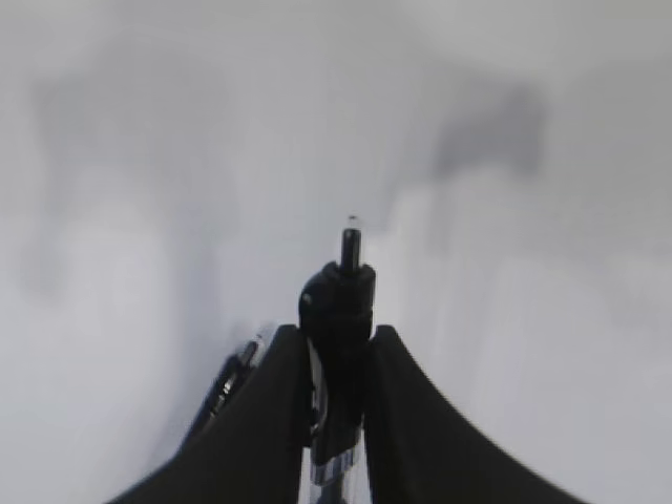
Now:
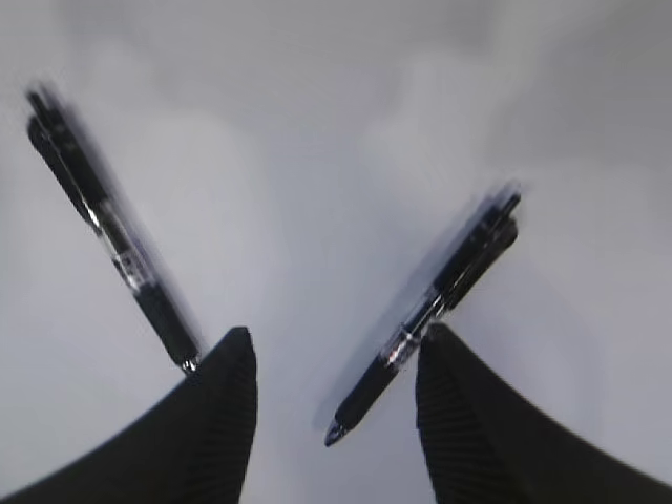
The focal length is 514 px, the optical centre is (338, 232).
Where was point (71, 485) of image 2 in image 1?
on the gripper
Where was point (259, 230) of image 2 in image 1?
out of view
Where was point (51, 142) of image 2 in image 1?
out of view
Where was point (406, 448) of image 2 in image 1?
out of view
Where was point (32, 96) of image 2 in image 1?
out of view
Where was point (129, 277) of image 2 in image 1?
out of view
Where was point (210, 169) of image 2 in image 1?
out of view
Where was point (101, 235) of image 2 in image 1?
out of view
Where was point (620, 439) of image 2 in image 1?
out of view
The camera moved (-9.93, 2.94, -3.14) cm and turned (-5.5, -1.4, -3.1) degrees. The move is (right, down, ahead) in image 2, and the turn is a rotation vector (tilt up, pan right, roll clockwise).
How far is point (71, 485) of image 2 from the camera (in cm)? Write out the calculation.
Same point in image 1: it moves with the camera, so can't triangulate
Depth by eye ≈ 6.2 cm
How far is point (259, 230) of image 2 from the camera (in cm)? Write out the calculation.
Same point in image 1: out of view, so can't triangulate
Depth by eye ≈ 22.4 cm
